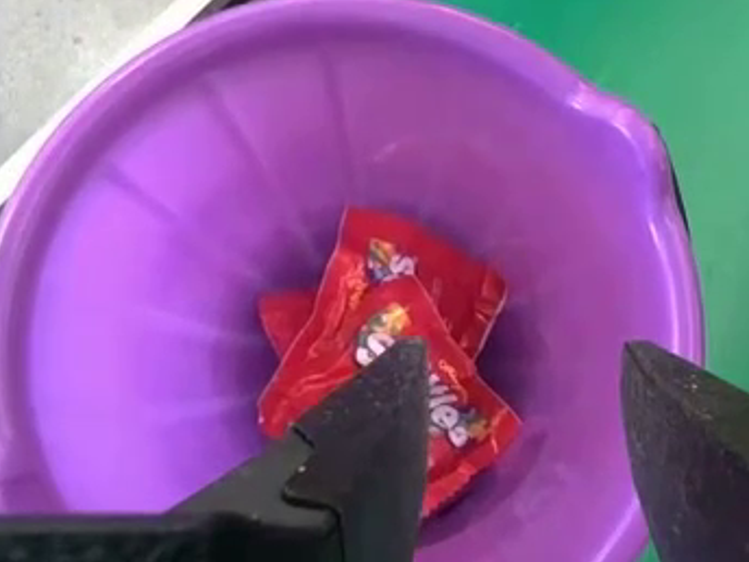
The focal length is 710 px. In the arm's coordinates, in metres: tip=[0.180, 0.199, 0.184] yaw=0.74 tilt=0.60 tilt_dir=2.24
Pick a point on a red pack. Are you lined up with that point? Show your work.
Red pack: at (473, 425)
Spot straight below the gripper: (477, 401)
Error right in the image: about -0.002 m
Error up in the image: about -0.008 m
Image right, in the arm's axes = (cos(yaw), sin(yaw)) = (cos(0.74), sin(0.74)) = (0.738, 0.674)
Image up, in the arm's axes = (-sin(yaw), cos(yaw)) = (-0.674, 0.738)
Move = error right * image right + error up * image up = -0.002 * (0.738, 0.674) + (-0.008) * (-0.674, 0.738) = (0.004, -0.007) m
Target = tip + move = (0.180, 0.199) + (0.004, -0.007) = (0.184, 0.192) m
Length of the move = sqrt(0.004^2 + (-0.007)^2) = 0.008 m
Lined up (within 0.02 m)? 0.008 < 0.02, so yes
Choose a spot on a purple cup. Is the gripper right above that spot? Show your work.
Purple cup: at (323, 101)
Spot straight below the gripper: (477, 401)
Error right in the image: about -0.048 m
Error up in the image: about 0.084 m
Image right, in the arm's axes = (cos(yaw), sin(yaw)) = (cos(0.74), sin(0.74)) = (0.738, 0.674)
Image up, in the arm's axes = (-sin(yaw), cos(yaw)) = (-0.674, 0.738)
Move = error right * image right + error up * image up = -0.048 * (0.738, 0.674) + 0.084 * (-0.674, 0.738) = (-0.092, 0.030) m
Target = tip + move = (0.180, 0.199) + (-0.092, 0.030) = (0.088, 0.229) m
Length of the move = sqrt((-0.092)^2 + 0.030^2) = 0.097 m
Lined up (within 0.02 m)? 0.097 >= 0.02, so no
